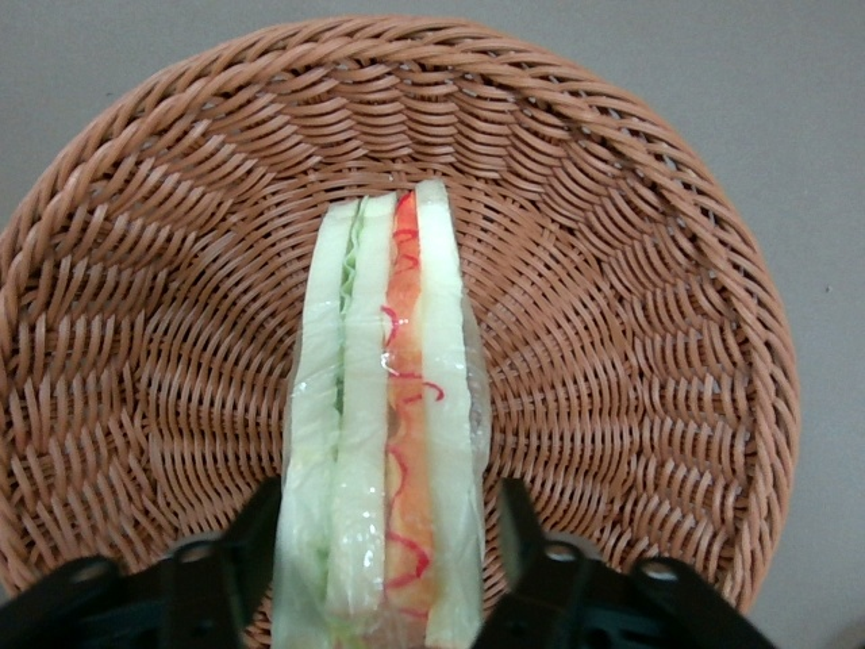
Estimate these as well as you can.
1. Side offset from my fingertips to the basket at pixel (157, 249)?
Left by 9.7 centimetres
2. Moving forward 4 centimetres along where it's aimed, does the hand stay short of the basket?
Yes
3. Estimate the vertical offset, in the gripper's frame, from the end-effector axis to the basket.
Up by 7.7 centimetres
